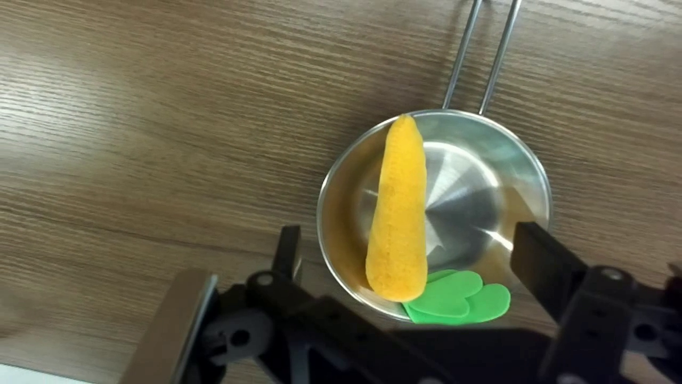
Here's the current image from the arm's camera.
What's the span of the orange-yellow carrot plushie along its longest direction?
95 mm
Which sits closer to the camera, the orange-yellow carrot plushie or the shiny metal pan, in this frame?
the orange-yellow carrot plushie
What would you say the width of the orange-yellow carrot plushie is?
25 mm
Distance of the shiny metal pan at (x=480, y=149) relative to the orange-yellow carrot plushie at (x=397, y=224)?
82 mm
